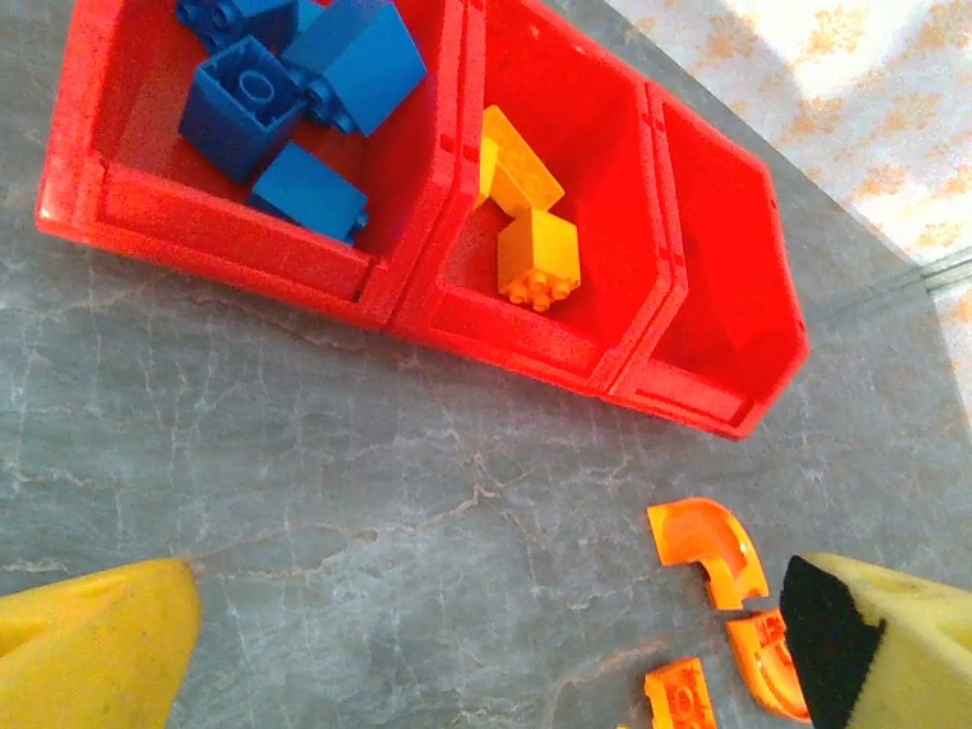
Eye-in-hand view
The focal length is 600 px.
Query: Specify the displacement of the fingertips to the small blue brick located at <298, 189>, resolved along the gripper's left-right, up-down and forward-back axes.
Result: That's 2.9 inches left, 1.3 inches up and 6.7 inches forward.
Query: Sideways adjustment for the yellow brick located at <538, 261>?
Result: Roughly 1.0 inches right.
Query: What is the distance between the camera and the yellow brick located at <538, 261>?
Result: Estimated at 11.8 inches.
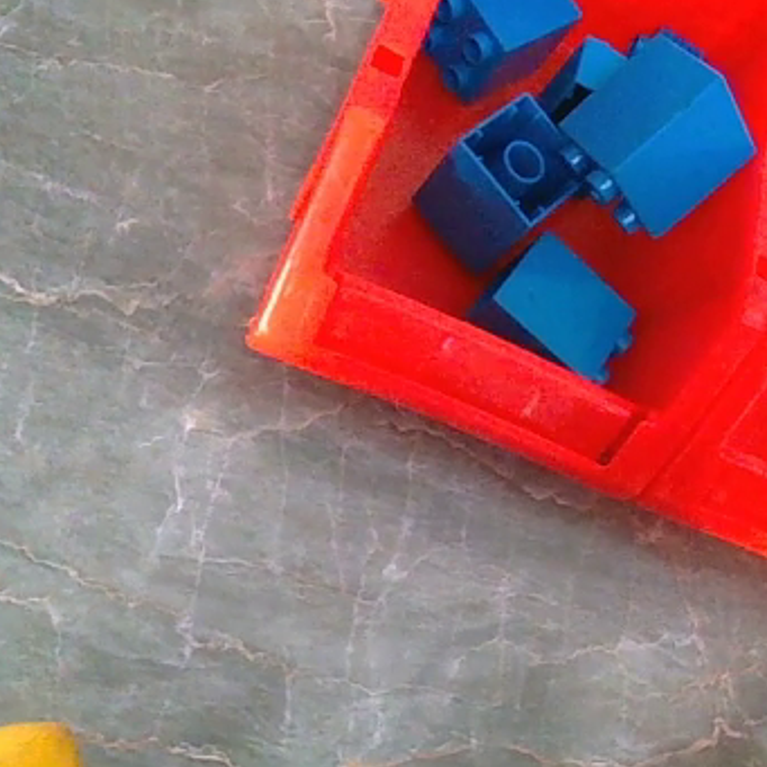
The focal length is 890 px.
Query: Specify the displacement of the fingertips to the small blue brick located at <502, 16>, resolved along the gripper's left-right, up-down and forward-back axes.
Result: That's 0.2 inches left, 2.8 inches up and 9.4 inches forward.
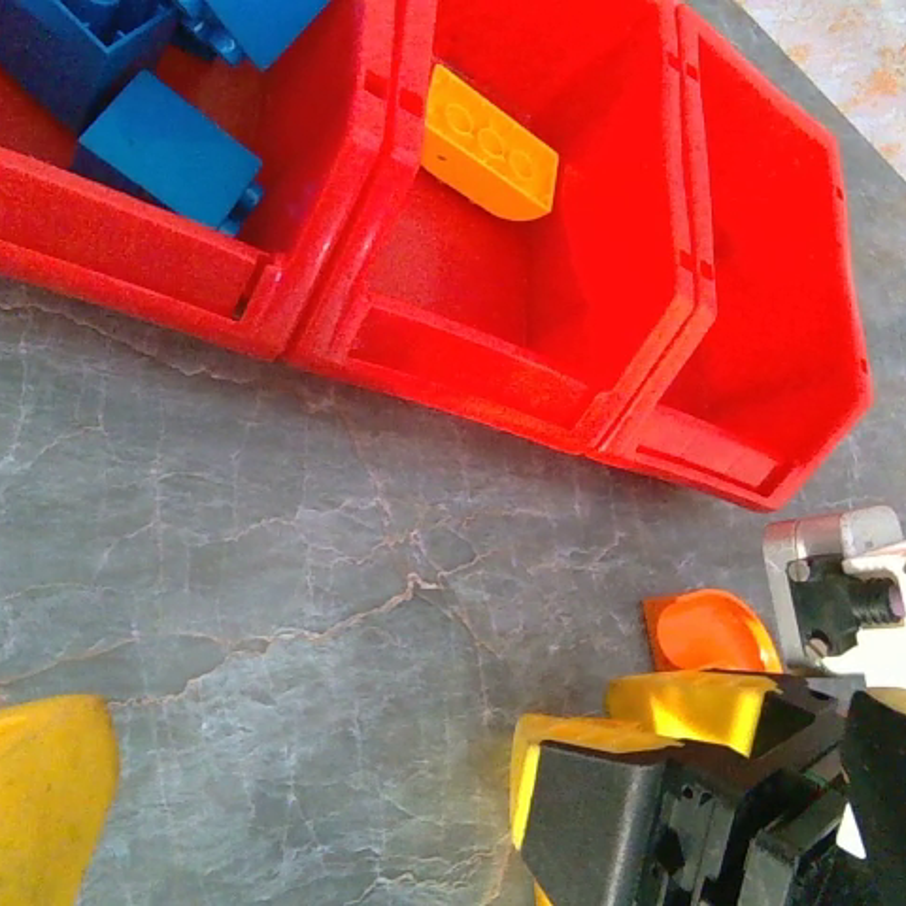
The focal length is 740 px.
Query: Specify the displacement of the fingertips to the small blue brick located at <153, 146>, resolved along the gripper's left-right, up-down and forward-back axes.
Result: That's 3.4 inches left, 2.4 inches up and 5.5 inches forward.
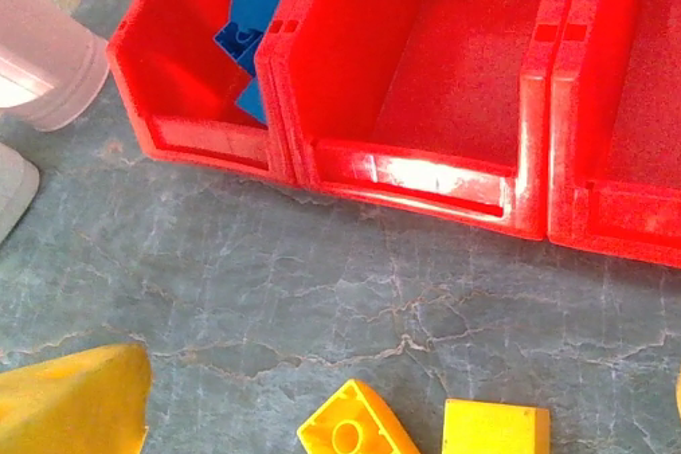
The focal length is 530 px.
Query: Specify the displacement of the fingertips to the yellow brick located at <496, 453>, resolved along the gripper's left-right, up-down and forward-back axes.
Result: That's 1.1 inches right, 3.4 inches down and 1.8 inches forward.
